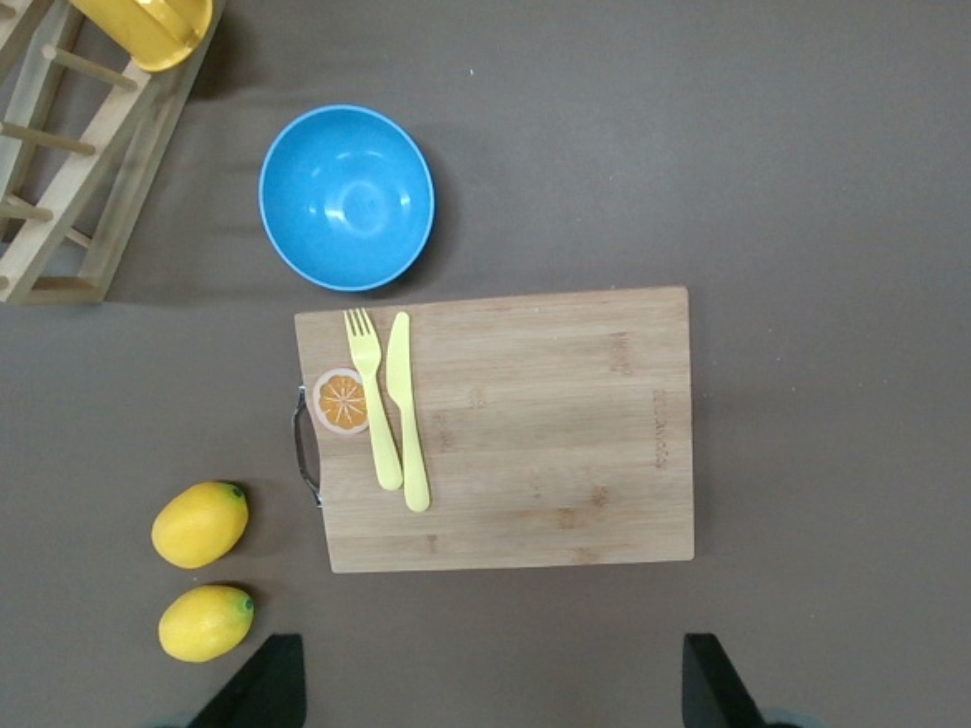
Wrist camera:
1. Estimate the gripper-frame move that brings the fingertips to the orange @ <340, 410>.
Left by 15.9 cm, then up by 2.3 cm, then forward by 39.5 cm.
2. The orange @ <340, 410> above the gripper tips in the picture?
Yes.
